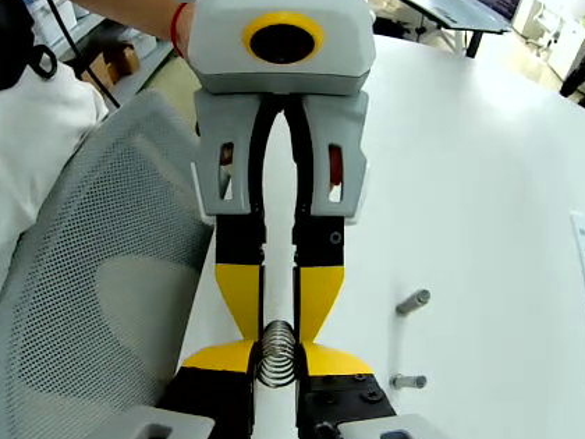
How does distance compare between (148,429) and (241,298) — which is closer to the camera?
(148,429)

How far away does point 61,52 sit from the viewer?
0.78 meters

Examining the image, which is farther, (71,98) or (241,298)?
(71,98)

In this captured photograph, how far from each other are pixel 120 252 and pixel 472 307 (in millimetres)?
382

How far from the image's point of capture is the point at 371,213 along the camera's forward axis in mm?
341

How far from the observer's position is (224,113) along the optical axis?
129 mm

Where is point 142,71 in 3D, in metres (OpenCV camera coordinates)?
(-0.908, -0.901, 1.478)

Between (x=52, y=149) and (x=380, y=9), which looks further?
(x=380, y=9)

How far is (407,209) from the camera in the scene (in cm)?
34.5

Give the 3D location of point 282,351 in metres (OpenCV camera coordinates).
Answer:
(-0.004, 0.055, 0.115)

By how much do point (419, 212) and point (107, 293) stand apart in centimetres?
35.8

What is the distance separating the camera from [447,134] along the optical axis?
41.4cm

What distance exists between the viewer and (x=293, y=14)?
0.246 ft

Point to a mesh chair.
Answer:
(88, 321)

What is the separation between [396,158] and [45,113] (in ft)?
1.32

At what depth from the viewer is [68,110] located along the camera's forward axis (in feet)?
0.61

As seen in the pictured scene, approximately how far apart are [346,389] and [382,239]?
0.26 meters

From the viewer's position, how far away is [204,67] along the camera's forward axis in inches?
4.12

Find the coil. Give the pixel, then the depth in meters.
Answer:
(277, 356), 0.113 meters
